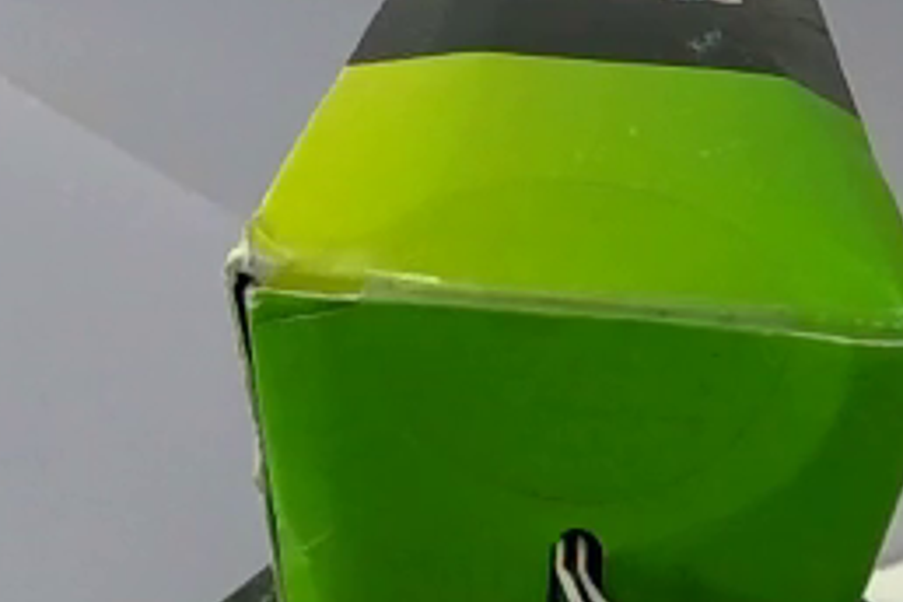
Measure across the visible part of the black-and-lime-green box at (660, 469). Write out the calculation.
True size ≈ 4.7 cm
Edges: (264, 447), (900, 483)
Size in the image = √((900 − 264)² + (483 − 447)²) = 637 px
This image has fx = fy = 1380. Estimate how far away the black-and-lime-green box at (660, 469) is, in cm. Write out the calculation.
Distance = focal length × true size / size in the image = 1380 × 4.7 / 637 = 10.2 cm
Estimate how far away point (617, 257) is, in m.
0.10
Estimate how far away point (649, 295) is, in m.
0.10
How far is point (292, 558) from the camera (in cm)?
10.9
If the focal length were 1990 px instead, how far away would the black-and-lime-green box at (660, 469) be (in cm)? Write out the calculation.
Distance = focal length × true size / size in the image = 1990 × 4.7 / 637 = 14.7 cm
